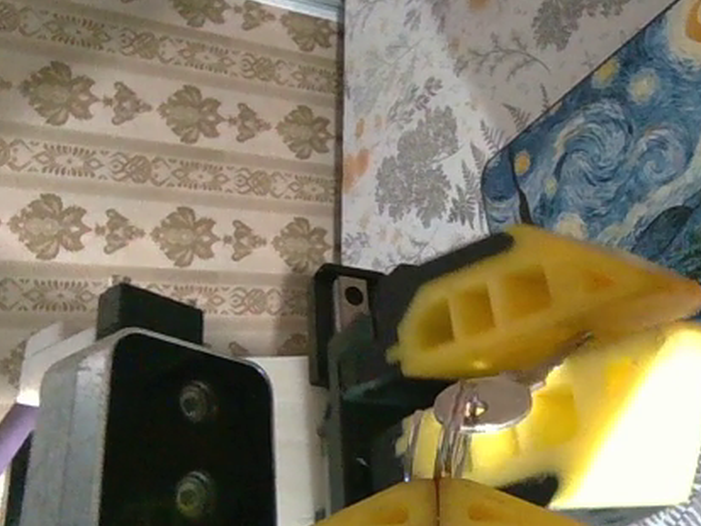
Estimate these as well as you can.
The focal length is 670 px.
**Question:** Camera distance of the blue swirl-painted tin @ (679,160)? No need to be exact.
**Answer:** 254 millimeters.

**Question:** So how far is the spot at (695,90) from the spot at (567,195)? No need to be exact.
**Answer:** 81 millimeters.

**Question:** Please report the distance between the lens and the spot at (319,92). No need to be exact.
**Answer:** 855 millimeters.

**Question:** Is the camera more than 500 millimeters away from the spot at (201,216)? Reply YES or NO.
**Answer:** YES.

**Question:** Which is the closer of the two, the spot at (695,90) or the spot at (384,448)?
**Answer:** The spot at (384,448).

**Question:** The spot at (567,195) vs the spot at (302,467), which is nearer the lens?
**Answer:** The spot at (302,467).

